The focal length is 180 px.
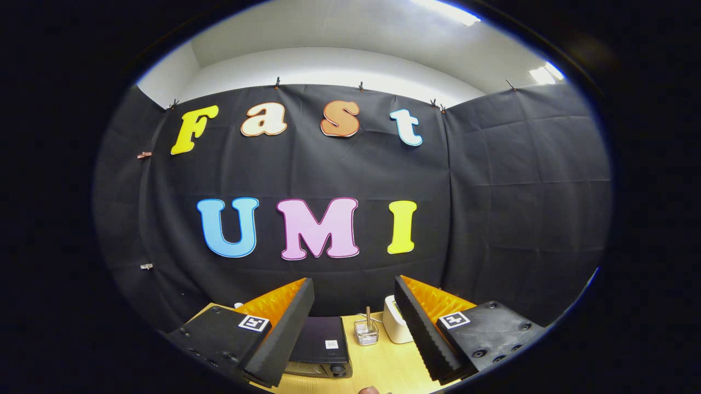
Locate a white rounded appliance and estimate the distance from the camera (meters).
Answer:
[395,320], 0.459 meters

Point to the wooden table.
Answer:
(384,366)

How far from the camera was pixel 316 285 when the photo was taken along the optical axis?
2.681ft

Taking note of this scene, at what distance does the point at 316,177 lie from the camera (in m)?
0.851

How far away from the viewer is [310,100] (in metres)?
0.863

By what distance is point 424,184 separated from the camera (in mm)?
1008

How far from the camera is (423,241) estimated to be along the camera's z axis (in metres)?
0.979

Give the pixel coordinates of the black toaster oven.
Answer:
(322, 347)

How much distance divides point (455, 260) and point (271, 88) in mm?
1716

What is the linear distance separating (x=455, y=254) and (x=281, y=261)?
3.322 ft

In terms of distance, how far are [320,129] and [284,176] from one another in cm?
34.7

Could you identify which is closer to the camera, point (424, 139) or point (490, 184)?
point (490, 184)

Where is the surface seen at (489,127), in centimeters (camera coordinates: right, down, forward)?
(82.2, -53.8, 76.9)

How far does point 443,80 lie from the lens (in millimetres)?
1219

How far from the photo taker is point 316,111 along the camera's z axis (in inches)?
34.32

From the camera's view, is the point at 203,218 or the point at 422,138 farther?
the point at 422,138

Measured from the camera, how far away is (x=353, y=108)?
0.929m

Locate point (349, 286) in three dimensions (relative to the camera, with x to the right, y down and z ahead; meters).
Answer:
(-0.029, 0.497, 0.855)

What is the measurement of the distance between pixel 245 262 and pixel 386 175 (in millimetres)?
915
